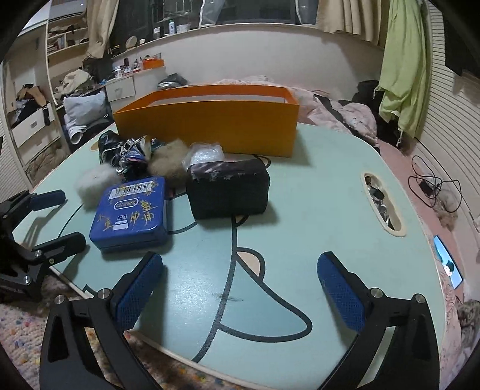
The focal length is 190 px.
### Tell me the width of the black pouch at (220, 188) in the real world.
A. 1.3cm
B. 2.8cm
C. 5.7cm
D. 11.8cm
C.

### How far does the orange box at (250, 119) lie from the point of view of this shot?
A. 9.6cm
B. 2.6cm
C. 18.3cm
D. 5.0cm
C.

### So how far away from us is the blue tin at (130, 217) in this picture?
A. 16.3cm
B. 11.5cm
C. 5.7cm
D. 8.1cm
B.

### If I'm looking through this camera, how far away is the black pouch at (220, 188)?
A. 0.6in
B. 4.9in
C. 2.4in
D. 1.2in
B.

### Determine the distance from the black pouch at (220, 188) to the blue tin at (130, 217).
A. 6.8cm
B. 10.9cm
A.

